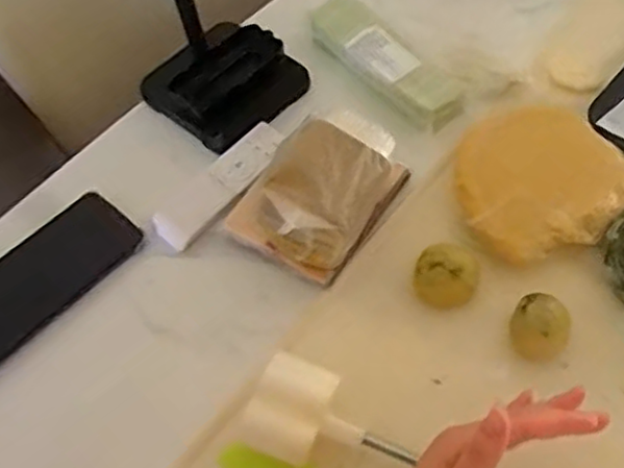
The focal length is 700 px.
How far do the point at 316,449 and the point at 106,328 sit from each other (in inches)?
7.66

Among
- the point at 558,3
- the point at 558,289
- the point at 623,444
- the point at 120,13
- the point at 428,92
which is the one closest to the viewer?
the point at 623,444

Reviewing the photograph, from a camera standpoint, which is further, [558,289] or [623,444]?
[558,289]

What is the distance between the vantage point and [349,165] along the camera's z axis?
1.712ft

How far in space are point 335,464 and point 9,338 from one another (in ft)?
0.870

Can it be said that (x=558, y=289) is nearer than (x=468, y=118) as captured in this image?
Yes

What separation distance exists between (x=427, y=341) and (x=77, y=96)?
555 mm

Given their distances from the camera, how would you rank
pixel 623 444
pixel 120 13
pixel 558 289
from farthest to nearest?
pixel 120 13
pixel 558 289
pixel 623 444

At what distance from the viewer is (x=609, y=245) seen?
543 mm

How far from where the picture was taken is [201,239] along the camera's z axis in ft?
2.012

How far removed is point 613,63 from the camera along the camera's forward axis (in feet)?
2.142

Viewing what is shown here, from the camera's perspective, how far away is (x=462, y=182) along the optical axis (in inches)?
22.93

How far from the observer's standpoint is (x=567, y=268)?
55.4 cm

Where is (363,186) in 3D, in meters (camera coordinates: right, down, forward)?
(0.041, -0.037, 0.532)

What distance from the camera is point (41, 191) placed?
655mm

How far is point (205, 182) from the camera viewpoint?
643mm

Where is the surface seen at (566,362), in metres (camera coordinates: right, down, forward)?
(0.202, 0.101, 0.536)

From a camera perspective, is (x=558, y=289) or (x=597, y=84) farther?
(x=597, y=84)

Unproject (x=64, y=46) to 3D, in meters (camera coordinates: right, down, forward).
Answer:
(-0.270, -0.212, 0.825)

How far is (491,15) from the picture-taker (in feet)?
2.337

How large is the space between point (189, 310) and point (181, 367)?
45mm

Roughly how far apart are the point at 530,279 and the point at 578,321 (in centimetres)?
5.1

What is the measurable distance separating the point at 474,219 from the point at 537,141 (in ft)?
0.330
